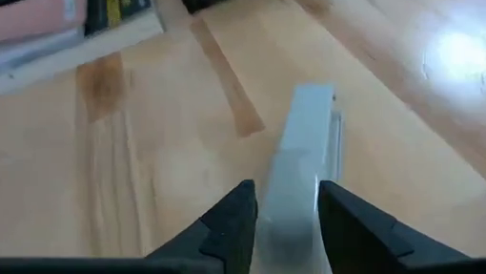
Operator: How far is the book seen at column 51, row 13 laterally from where the fingertips are in cm? Number only. Positive means left.
Robot: 24.2
Operator: Still short of the book seen at column 51, row 13 after the jaws advance 46cm straight ahead?
Robot: No
